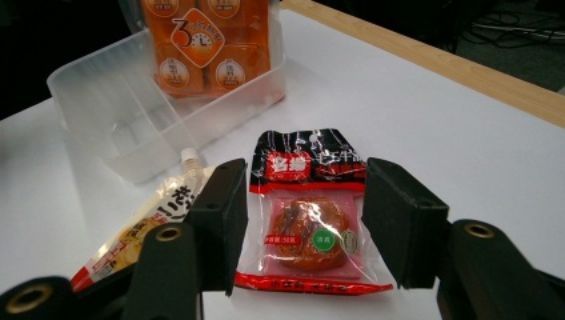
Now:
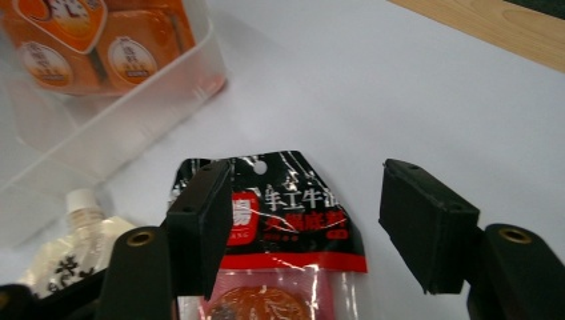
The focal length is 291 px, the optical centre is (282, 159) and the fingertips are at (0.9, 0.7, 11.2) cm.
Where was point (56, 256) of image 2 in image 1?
[173, 186]
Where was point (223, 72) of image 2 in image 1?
[283, 89]
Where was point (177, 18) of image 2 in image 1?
[264, 51]
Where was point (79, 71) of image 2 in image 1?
[193, 78]
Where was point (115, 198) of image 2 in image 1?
[207, 158]
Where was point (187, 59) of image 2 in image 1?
[265, 76]
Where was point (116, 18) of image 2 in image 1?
[228, 47]
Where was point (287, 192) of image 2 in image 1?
[330, 152]
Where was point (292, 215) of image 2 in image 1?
[332, 165]
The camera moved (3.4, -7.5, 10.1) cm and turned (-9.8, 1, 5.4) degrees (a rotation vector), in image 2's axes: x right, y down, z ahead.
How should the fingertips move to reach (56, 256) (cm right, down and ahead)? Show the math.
In image 1: (173, 186)
Lens distortion: small
With the camera's turn undone = (173, 186) rotated by (9.8, -1, -5.4) degrees = (168, 147)
Parallax in x = 168 − 56 = 112 px
Pixels from centre = 168 − 282 = -114 px
Depth = (focal length × move right − pixels from centre × move ahead) ÷ parallax = (291 × 3.4 − (-114) × 10.1) ÷ 112 = (989.4 − (-1151.4)) ÷ 112 = 2140.8 ÷ 112 = 19.1 cm
Right of the camera ≈ -15.0 cm
Down from the camera ≈ 6.4 cm
From the fingertips = (right, down, depth) − fingertips = (-15.0, 6.4, 19.1) − (0.9, 0.7, 11.2) = (-15.9, 5.7, 7.9) cm
Between the fingers? no
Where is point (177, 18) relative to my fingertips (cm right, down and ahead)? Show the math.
In image 1: (264, 51)
Lens distortion: small
With the camera's turn undone = (264, 51) rotated by (9.8, -1, -5.4) degrees = (244, -8)
Parallax in x = 244 − 177 = 67 px
Pixels from centre = 244 − 282 = -38 px
Depth = (focal length × move right − pixels from centre × move ahead) ÷ parallax = (291 × 3.4 − (-38) × 10.1) ÷ 67 = (989.4 − (-383.8)) ÷ 67 = 1373.2 ÷ 67 = 20.5 cm
Right of the camera ≈ -7.4 cm
Down from the camera ≈ -10.1 cm
From the fingertips = (right, down, depth) − fingertips = (-7.4, -10.1, 20.5) − (0.9, 0.7, 11.2) = (-8.3, -10.8, 9.3) cm
Between the fingers? no
